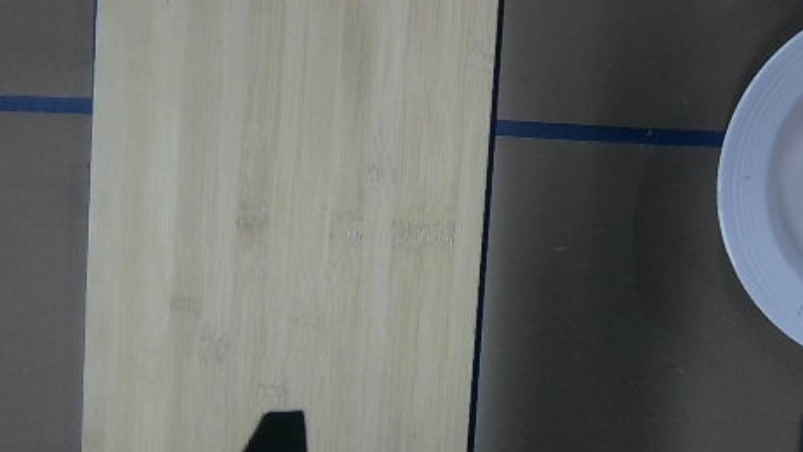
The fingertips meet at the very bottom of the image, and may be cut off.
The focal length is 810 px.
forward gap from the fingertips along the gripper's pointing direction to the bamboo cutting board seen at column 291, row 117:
34.1 cm.
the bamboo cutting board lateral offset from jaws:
Left by 13.3 cm.
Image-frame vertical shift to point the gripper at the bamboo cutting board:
Up.
